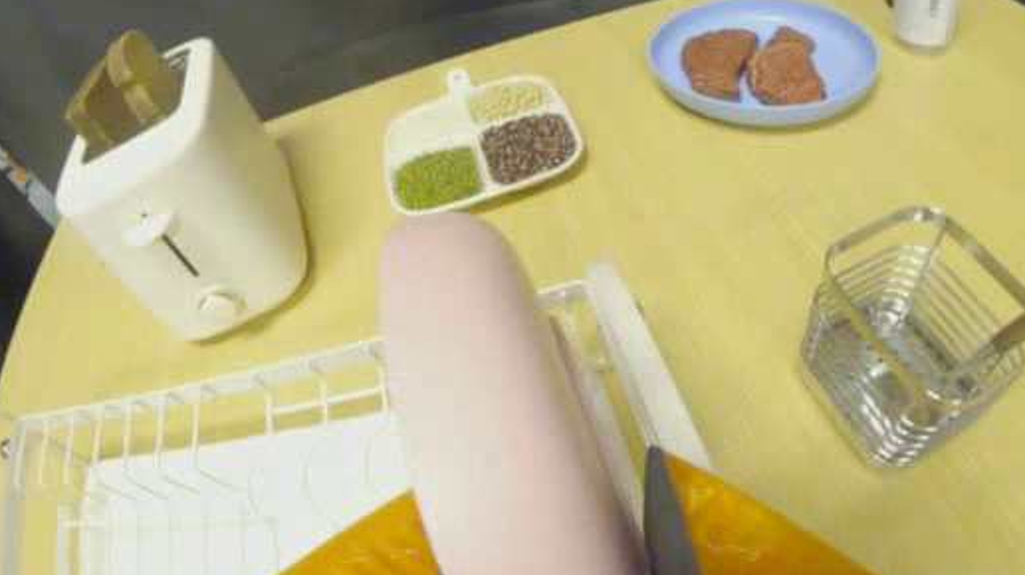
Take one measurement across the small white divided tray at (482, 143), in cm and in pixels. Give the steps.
True size ≈ 16.8 cm
Opposite edges: (383, 164), (564, 104)
Size in the image = √((564 - 383)² + (164 - 104)²) = 191 px
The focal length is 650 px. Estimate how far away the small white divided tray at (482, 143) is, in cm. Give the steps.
Depth = focal length · true size / size in the image = 650 · 16.8 / 191 = 57.2 cm
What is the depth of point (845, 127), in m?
0.500
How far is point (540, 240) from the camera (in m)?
0.466
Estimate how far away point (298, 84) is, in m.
0.774
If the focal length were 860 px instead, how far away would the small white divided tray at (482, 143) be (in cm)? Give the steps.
Depth = focal length · true size / size in the image = 860 · 16.8 / 191 = 75.6 cm
